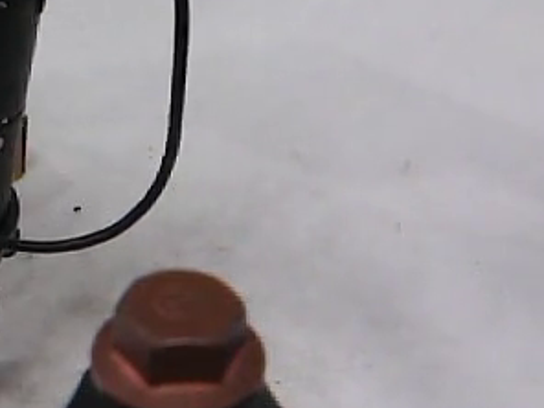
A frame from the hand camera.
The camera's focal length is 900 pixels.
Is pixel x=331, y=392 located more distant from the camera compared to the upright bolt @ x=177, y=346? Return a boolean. true
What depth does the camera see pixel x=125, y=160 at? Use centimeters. ~53.5cm
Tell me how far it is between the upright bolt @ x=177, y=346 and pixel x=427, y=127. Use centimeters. ~52.7cm
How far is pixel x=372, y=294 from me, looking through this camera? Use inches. ~18.8in
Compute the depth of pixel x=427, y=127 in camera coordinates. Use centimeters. ~60.6cm
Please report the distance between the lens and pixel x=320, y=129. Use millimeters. ~588mm
